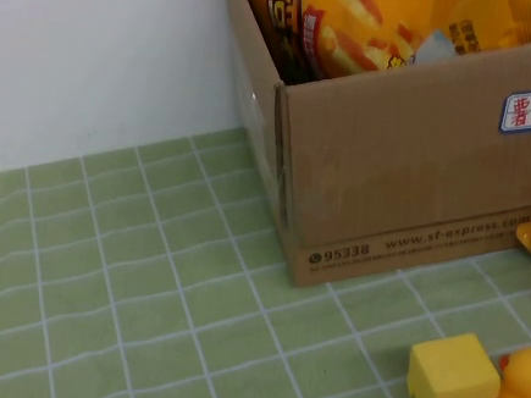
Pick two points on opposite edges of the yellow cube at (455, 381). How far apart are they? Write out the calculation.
Real span: about 5.4 cm
Opposite edges: (409, 390), (497, 373)
Apparent span = sqrt((497 - 409)^2 + (390 - 373)^2) = 90 px
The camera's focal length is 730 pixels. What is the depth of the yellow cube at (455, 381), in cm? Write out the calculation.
Distance = focal length * real span / apparent span = 730 * 5.4 / 90 = 43.8 cm
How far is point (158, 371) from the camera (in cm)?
48.6
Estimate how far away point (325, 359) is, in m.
0.477
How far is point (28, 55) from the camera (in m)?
0.625
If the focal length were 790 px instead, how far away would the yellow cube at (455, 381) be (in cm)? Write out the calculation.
Distance = focal length * real span / apparent span = 790 * 5.4 / 90 = 47.4 cm
